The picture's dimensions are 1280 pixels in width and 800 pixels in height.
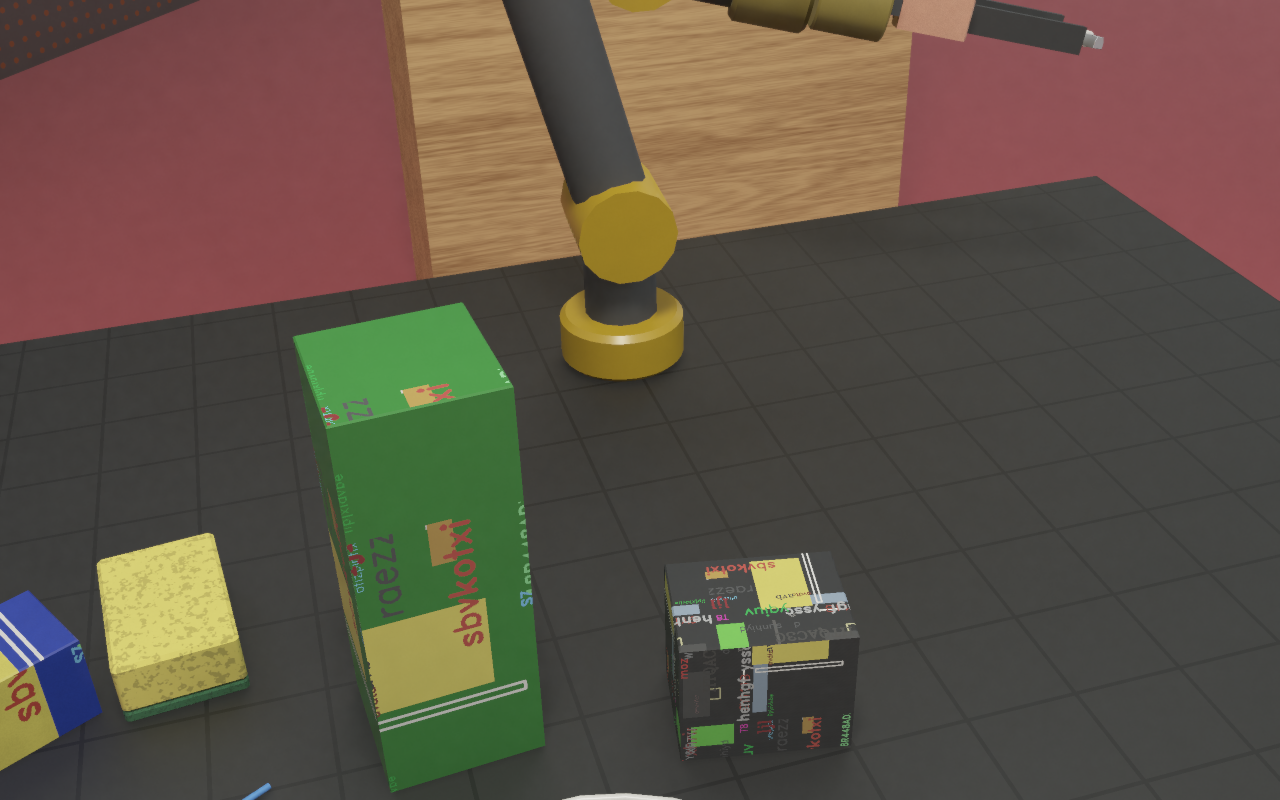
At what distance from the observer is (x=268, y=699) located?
676 mm

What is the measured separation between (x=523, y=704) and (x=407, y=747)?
5.5 cm

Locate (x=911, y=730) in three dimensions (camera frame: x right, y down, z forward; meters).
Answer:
(0.128, 0.156, 0.648)

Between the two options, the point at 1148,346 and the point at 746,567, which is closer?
the point at 746,567

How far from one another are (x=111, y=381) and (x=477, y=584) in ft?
1.532

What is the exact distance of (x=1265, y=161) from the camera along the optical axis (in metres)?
2.823

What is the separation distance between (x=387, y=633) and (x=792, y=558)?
194 mm

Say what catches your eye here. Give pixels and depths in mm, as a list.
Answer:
- box [427, 537]: 559 mm

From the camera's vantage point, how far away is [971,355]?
934mm

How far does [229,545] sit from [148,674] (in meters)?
0.134

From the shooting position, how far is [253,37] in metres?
3.690

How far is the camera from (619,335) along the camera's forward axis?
2.951ft

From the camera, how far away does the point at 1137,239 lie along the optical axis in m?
1.076

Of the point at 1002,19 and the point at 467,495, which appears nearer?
the point at 467,495

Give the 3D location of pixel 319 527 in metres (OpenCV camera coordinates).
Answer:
(-0.185, 0.073, 0.791)

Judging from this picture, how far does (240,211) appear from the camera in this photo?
9.001 ft

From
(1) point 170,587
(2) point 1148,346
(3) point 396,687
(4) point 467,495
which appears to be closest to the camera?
(4) point 467,495

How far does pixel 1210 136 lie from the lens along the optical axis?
2.943 m
